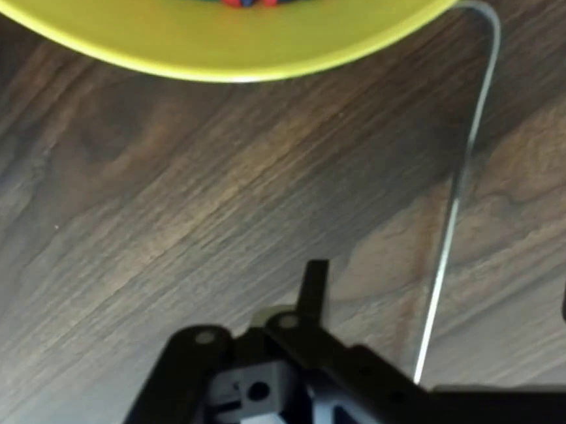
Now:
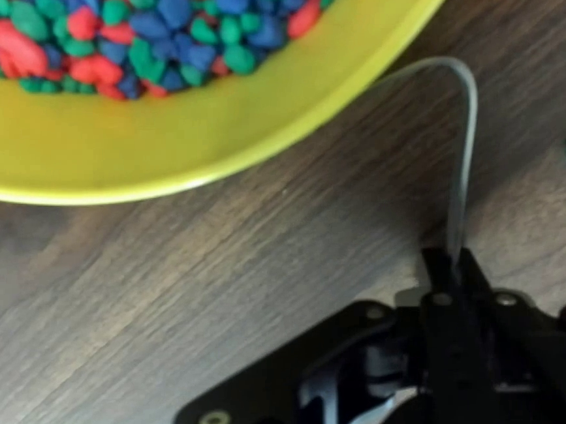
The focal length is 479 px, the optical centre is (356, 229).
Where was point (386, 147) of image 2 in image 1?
[434, 78]
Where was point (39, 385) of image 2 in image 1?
[95, 291]
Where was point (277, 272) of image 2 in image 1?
[326, 191]
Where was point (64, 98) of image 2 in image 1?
[187, 1]
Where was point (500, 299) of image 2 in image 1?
on the gripper
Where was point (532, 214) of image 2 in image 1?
[553, 146]
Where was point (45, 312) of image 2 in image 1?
[110, 220]
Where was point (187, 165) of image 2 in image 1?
[311, 51]
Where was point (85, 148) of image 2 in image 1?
[217, 38]
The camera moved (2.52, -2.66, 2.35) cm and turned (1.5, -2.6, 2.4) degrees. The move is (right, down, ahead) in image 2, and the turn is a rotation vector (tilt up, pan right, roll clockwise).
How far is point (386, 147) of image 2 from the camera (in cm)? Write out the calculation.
In image 1: (434, 78)
Lens distortion: small
With the camera's turn undone = (434, 78) rotated by (-1.5, 2.6, -2.4) degrees = (450, 87)
Disparity in x = 450 - 386 = 64 px
Pixels from centre = 450 - 356 = 94 px
Depth = (focal length * move right - pixels from centre * move ahead) / disparity = (479 * 2.52 - 94 * 2.35) / 64 = (1207.08 - 220.9) / 64 = 986.18 / 64 = 15.4 cm
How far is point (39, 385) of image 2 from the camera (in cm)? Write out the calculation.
In image 1: (95, 291)
Lens distortion: small
With the camera's turn undone = (95, 291) rotated by (-1.5, 2.6, -2.4) degrees = (125, 312)
Disparity in x = 125 - 39 = 86 px
Pixels from centre = 125 - 356 = -231 px
Depth = (focal length * move right - pixels from centre * move ahead) / disparity = (479 * 2.52 - (-231) * 2.35) / 86 = (1207.08 - (-542.85)) / 86 = 1749.93 / 86 = 20.3 cm
